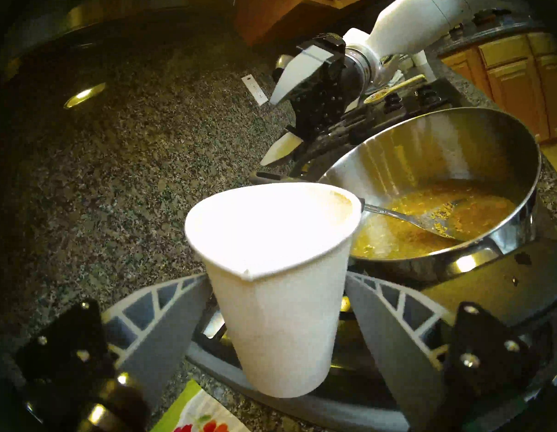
Estimate how far from the lens the point at (88, 110) is. 35.4cm
Find the depth of the point at (235, 16). 74.1cm
Which sits in front relative to the camera, the point at (428, 242) or the point at (232, 392)? the point at (428, 242)
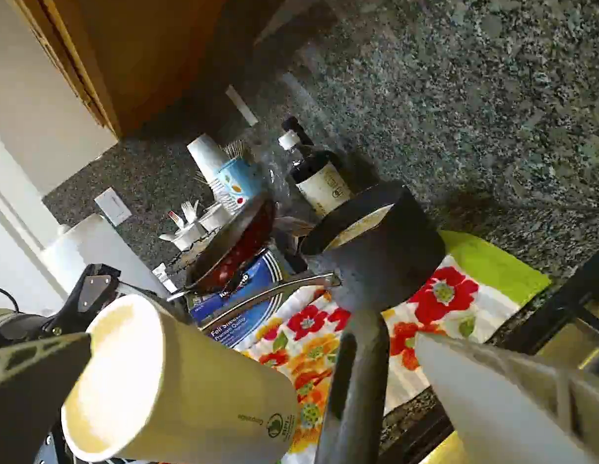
Estimate how far from the lens the point at (176, 116) is. 152.1cm
Find the depth of the point at (242, 127). 130.2cm
Which sits in front relative to the camera, the point at (107, 212) or the point at (493, 187)? the point at (493, 187)
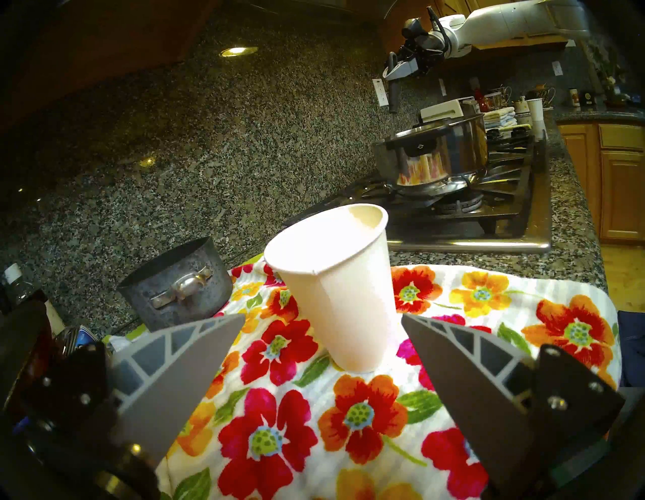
Estimate how far from the lens the point at (337, 371) is. 18.9cm
Find the depth of the point at (259, 21). 56.6cm
Which sits in front relative to the camera, the point at (104, 336) or the point at (411, 271)? the point at (411, 271)
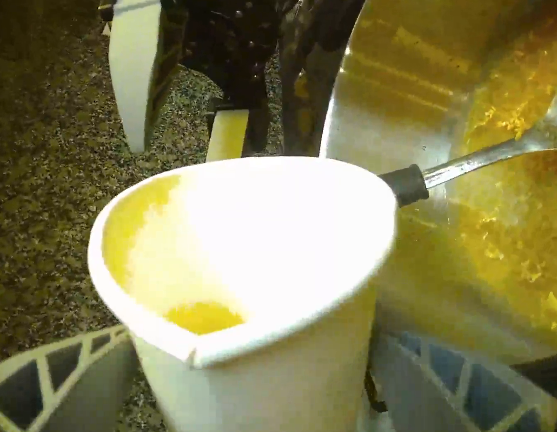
Estimate how far from the lens the point at (263, 377) is. 7.5cm
Find the depth of the point at (191, 348). 6.9cm
Which sits in front relative to the camera, the point at (196, 397) or the point at (340, 140)? the point at (196, 397)
